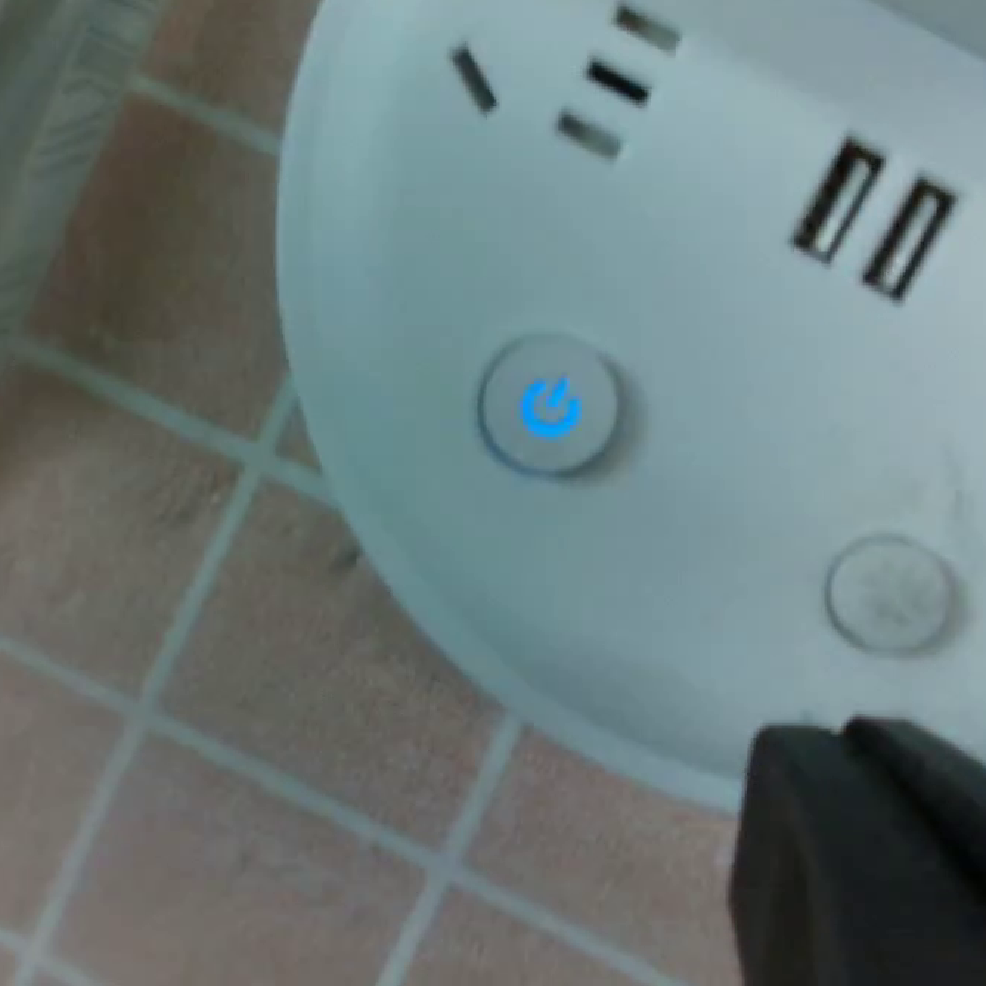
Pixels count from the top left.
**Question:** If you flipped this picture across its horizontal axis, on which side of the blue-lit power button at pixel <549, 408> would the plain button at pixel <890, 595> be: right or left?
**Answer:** right

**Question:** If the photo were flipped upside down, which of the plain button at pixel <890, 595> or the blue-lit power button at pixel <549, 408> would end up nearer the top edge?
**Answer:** the plain button

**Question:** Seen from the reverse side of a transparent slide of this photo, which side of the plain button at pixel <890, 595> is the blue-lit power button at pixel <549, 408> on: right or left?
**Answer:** right

